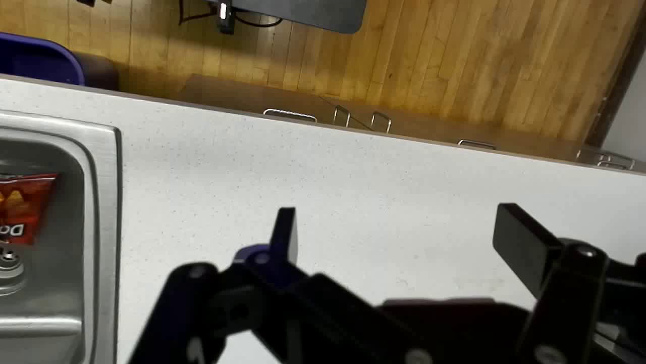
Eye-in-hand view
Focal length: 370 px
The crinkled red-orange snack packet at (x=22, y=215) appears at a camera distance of 60.7 cm.
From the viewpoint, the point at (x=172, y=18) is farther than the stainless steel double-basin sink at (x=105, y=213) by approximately 67.6 cm.
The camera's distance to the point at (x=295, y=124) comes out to 58.2 cm.
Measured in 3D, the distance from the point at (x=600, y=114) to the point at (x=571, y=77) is 29.5 cm.
